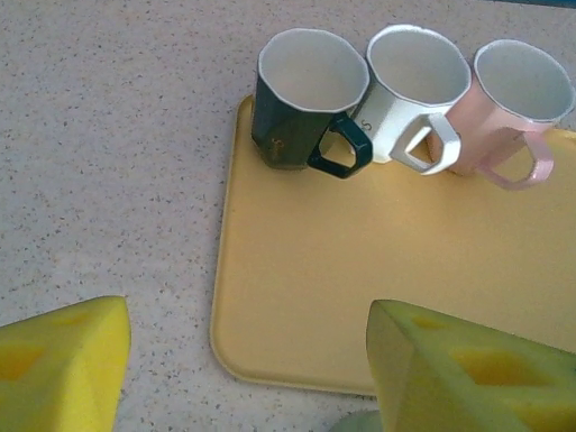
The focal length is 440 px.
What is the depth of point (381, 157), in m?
0.40
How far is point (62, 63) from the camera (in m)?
0.45
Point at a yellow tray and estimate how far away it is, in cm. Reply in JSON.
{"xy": [317, 246], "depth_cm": 37.3}
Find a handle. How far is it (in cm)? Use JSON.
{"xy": [343, 123], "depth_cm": 32.2}
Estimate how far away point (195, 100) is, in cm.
44.5
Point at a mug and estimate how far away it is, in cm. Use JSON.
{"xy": [312, 77], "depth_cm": 34.0}
